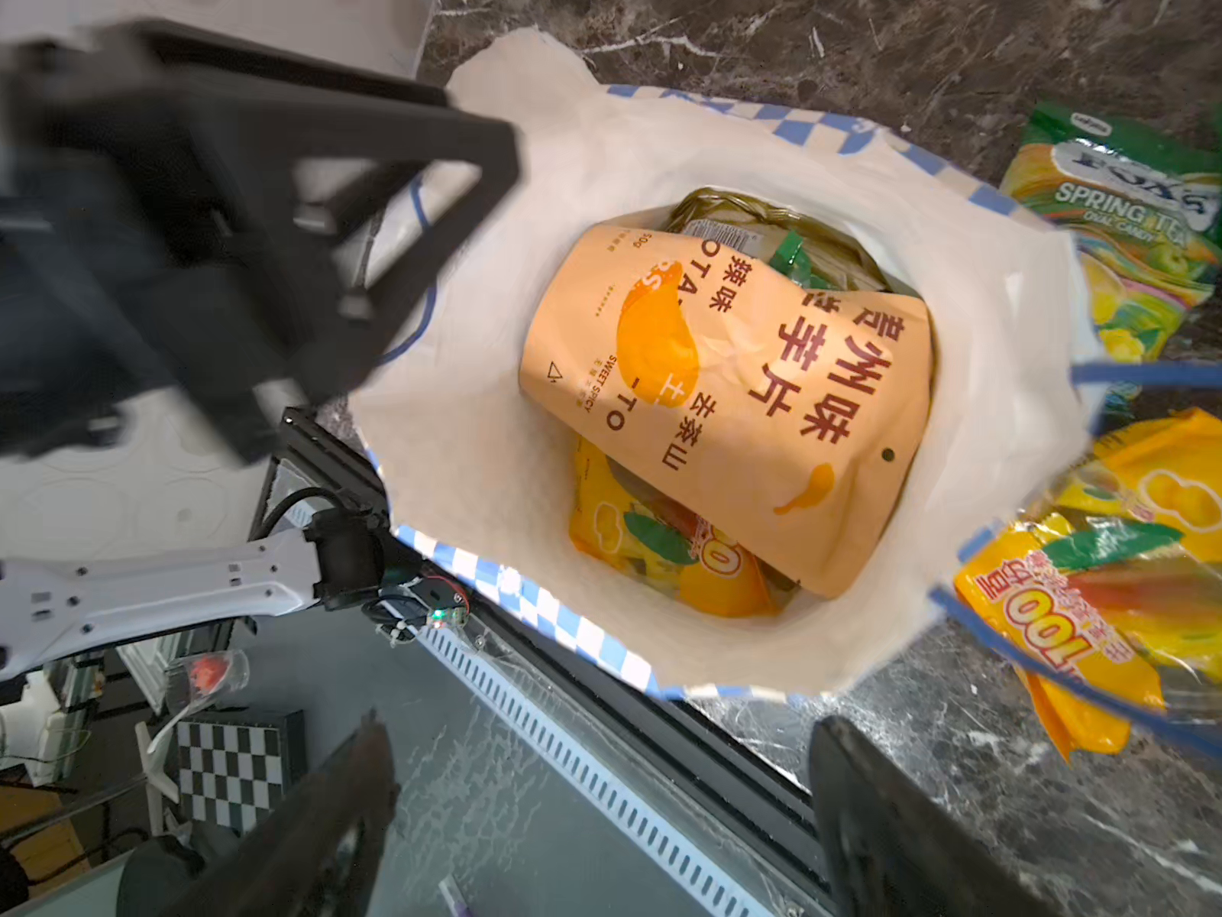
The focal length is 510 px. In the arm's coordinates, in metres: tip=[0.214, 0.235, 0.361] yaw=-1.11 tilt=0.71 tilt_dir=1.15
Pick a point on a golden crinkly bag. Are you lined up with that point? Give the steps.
Golden crinkly bag: pixel (745, 387)
Where the gripper would land if lowered vertically: (786, 573)
Offset right in the picture ~ -0.026 m
Offset up in the picture ~ 0.103 m
Picture right, in the arm's axes = (cos(yaw), sin(yaw)) = (cos(-1.11), sin(-1.11)) = (0.445, -0.896)
Picture up, in the arm's axes = (-sin(yaw), cos(yaw)) = (0.896, 0.445)
Move = offset right * picture right + offset up * picture up = -0.026 * (0.445, -0.896) + 0.103 * (0.896, 0.445) = (0.081, 0.069) m
Target = tip + move = (0.214, 0.235) + (0.081, 0.069) = (0.295, 0.304) m
Distance to move = sqrt(0.081**2 + 0.069**2) = 0.106 m
Lined up (within 0.02 m)? 0.106 >= 0.02, so no
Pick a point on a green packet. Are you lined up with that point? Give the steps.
Green packet: pixel (1116, 183)
Where the gripper would land if lowered vertically: (786, 573)
Offset right in the picture ~ 0.175 m
Offset up in the picture ~ 0.210 m
Picture right, in the arm's axes = (cos(yaw), sin(yaw)) = (cos(-1.11), sin(-1.11)) = (0.445, -0.896)
Picture up, in the arm's axes = (-sin(yaw), cos(yaw)) = (0.896, 0.445)
Move = offset right * picture right + offset up * picture up = 0.175 * (0.445, -0.896) + 0.210 * (0.896, 0.445) = (0.266, -0.063) m
Target = tip + move = (0.214, 0.235) + (0.266, -0.063) = (0.480, 0.172) m
Distance to move = sqrt(0.266**2 + (-0.063)**2) = 0.273 m
Lined up (within 0.02 m)? 0.273 >= 0.02, so no
